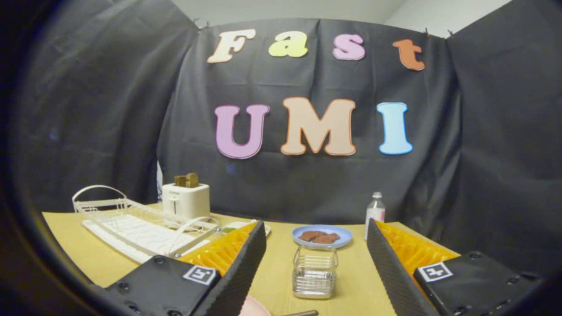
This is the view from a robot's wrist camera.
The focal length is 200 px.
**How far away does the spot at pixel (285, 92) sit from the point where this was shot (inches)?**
roughly 40 in

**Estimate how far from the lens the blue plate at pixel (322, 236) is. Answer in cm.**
roughly 61 cm

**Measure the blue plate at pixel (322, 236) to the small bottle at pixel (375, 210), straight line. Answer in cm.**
roughly 20 cm

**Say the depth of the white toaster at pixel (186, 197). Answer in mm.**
roughly 592 mm

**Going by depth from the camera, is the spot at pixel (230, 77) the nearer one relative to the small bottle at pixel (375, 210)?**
no

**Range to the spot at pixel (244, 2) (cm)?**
roughly 146 cm

